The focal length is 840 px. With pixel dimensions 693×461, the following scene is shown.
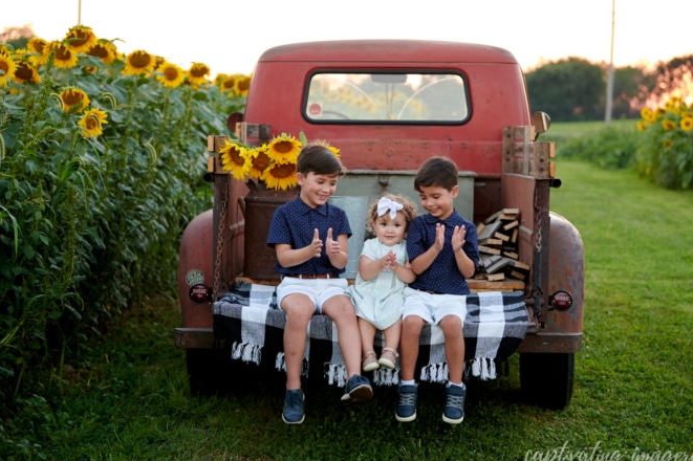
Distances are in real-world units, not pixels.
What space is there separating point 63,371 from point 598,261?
224 inches

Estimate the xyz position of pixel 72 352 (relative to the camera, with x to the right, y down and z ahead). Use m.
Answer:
(-1.60, 0.72, 4.89)

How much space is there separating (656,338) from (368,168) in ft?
7.76

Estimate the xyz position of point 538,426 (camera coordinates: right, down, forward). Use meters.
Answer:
(0.96, 0.98, 4.16)

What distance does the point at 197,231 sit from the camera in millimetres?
4121

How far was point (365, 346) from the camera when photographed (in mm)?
3675

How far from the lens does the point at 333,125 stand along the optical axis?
543 cm

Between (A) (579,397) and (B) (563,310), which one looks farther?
(A) (579,397)

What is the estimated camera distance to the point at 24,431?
3.92 m

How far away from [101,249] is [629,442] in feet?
10.4

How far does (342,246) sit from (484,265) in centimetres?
74

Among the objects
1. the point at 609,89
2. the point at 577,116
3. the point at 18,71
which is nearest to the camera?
the point at 18,71

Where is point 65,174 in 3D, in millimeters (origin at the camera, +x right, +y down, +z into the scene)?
(-1311, -262, 3893)

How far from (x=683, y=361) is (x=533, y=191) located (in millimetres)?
2188

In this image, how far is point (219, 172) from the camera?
3875mm

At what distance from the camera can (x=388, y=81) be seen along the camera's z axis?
5531mm

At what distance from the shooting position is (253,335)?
12.3ft

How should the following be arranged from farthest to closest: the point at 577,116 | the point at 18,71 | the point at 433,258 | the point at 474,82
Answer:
the point at 577,116, the point at 474,82, the point at 18,71, the point at 433,258

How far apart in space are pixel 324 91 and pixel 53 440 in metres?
2.79

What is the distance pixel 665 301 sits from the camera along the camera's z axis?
22.6ft

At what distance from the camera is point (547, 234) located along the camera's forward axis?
375cm

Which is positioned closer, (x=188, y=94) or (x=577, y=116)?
(x=188, y=94)

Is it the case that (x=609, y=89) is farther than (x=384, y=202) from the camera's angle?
Yes
